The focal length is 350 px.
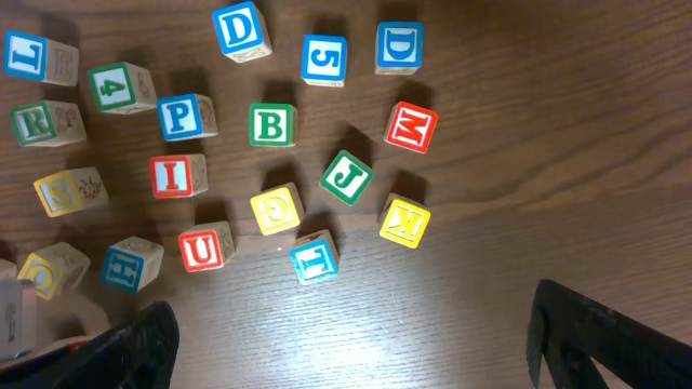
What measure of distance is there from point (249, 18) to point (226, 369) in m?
0.293

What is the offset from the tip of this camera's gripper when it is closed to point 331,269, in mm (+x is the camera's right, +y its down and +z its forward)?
(-8, 24, 172)

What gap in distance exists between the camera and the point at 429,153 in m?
0.282

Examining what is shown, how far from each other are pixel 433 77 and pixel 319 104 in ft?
0.299

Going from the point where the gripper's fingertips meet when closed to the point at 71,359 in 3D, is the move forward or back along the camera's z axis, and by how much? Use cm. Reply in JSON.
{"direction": "back", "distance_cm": 2.8}

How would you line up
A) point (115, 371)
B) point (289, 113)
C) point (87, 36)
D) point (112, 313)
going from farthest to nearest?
1. point (112, 313)
2. point (87, 36)
3. point (289, 113)
4. point (115, 371)

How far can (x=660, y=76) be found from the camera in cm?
26.8

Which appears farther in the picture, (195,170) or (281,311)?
(281,311)

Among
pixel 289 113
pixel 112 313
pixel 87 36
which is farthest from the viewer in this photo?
pixel 112 313

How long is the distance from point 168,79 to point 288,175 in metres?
0.122

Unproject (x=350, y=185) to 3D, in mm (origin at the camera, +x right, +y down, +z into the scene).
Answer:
(6, -5, 257)

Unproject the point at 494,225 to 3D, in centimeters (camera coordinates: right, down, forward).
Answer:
(12.6, 2.7, 29.0)

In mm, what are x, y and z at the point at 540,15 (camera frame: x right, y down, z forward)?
(150, -135, 264)

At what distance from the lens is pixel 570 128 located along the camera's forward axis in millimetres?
276

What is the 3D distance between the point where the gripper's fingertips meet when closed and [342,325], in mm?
227

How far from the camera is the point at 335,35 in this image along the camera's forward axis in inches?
10.63

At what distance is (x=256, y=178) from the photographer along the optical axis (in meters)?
0.289

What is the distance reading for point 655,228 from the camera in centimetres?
28.6

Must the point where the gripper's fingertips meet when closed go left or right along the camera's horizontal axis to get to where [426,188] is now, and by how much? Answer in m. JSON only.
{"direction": "right", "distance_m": 0.069}

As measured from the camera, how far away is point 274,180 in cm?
28.9

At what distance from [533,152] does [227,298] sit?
284 mm

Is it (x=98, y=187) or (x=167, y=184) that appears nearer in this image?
(x=167, y=184)

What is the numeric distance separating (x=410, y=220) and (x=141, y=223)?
0.738 feet

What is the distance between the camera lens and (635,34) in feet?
0.866

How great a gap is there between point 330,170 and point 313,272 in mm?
80

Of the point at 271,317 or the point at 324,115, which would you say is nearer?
the point at 324,115

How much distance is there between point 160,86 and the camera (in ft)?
0.916
